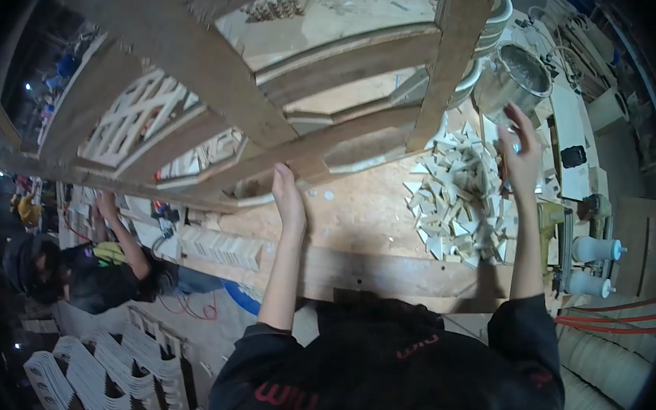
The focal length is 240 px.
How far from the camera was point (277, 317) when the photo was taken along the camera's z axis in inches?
13.02

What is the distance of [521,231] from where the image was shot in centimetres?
26.7

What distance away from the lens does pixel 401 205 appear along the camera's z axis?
1.775ft

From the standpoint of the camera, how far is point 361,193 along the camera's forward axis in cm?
56.3

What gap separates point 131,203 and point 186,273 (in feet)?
1.504

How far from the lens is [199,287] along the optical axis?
92.3 cm

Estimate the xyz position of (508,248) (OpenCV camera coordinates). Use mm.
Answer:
(407, 92, 412)

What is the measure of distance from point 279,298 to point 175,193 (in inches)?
9.84

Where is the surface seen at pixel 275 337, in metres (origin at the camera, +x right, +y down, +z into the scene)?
(-0.079, 0.200, 0.310)

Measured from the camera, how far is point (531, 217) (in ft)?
0.792

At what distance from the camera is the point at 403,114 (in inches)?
12.81

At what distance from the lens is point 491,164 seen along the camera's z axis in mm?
458

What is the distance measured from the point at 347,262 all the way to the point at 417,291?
0.171 metres

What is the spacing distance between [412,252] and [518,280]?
274mm

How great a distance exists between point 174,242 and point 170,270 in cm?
24.6

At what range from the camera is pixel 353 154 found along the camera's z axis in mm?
602

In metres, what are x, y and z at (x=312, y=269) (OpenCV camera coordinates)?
(-0.033, 0.145, 0.516)

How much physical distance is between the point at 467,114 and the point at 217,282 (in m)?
1.208
